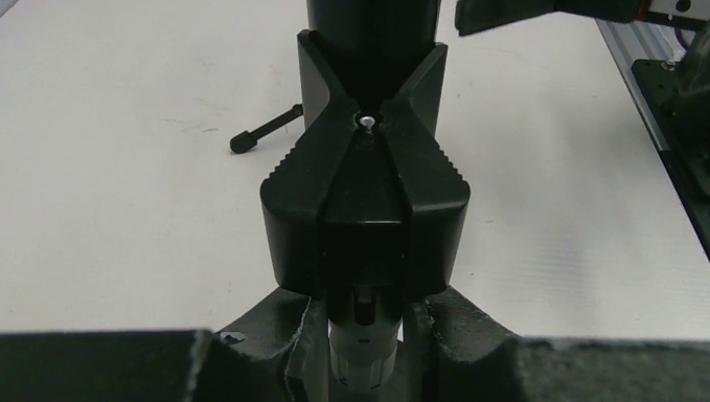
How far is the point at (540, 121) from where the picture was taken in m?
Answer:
Around 0.431 meters.
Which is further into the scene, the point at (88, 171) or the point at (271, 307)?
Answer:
The point at (88, 171).
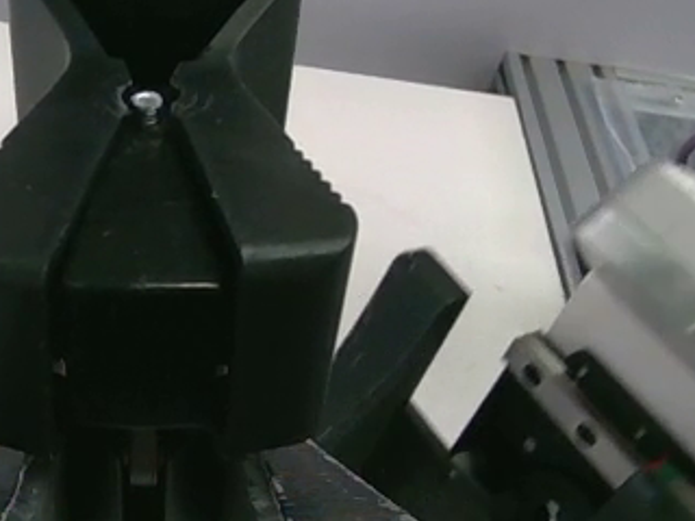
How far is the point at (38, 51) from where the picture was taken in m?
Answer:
Around 0.120 meters.
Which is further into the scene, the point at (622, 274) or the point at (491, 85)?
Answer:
The point at (491, 85).
